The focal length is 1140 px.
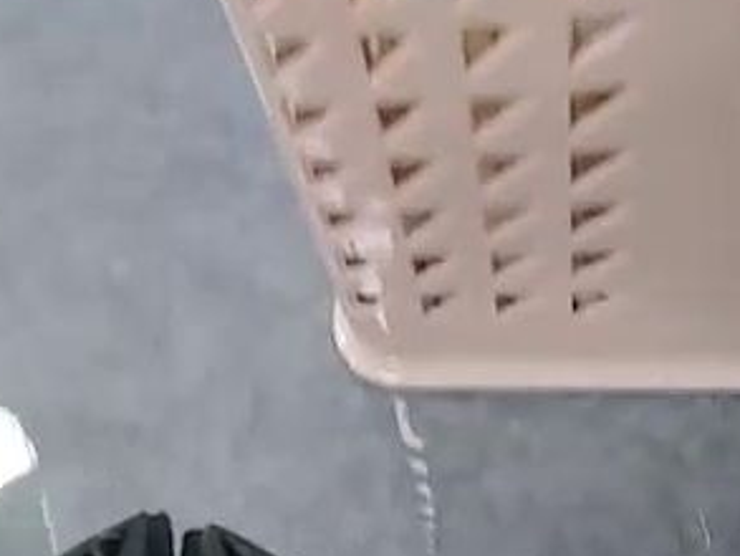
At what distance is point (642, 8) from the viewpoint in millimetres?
168

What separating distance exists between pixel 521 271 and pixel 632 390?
5.1cm

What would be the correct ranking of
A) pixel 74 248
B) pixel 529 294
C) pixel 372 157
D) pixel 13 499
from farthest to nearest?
pixel 74 248 → pixel 13 499 → pixel 529 294 → pixel 372 157

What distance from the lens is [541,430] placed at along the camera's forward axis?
260 millimetres

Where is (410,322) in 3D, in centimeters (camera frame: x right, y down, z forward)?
(0.9, 1.0, 25.1)

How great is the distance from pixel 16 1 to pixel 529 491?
24.0 centimetres

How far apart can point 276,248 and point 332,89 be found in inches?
4.63

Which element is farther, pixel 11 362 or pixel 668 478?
pixel 11 362

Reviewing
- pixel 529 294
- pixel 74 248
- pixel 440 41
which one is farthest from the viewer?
pixel 74 248

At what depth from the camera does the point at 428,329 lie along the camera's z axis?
25.3 centimetres

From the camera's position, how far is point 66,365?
0.962 feet

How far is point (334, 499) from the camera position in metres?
0.259

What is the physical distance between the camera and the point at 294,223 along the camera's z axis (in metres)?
0.306

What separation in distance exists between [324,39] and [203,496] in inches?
5.05

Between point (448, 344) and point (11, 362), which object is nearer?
point (448, 344)

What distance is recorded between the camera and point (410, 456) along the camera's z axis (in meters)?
0.262

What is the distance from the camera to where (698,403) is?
258 millimetres

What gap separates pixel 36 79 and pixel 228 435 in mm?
147

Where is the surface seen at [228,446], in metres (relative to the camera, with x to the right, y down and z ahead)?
(-0.034, 0.041, 0.272)

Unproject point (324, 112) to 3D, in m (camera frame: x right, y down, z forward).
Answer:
(-0.008, -0.028, 0.195)

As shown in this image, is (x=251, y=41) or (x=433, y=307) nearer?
(x=251, y=41)

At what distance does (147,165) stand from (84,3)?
0.249 feet

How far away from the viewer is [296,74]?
7.32 inches
